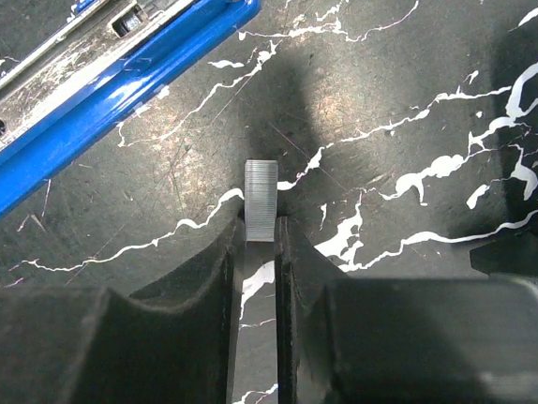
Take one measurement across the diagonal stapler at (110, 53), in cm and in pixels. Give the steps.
Real size ≈ 3.6 cm
Endpoints: (76, 9), (147, 99)
Size in pixels = √((147 - 76)² + (99 - 9)²) = 115 px
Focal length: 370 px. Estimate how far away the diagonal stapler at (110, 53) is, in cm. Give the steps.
Distance from the camera = focal length · real size / size in pixels = 370 · 3.6 / 115 = 11.6 cm
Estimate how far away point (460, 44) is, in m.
0.134
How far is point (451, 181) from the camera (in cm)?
14.8
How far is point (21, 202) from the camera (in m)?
0.148
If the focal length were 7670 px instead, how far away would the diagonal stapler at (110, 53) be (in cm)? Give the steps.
Distance from the camera = focal length · real size / size in pixels = 7670 · 3.6 / 115 = 240.1 cm
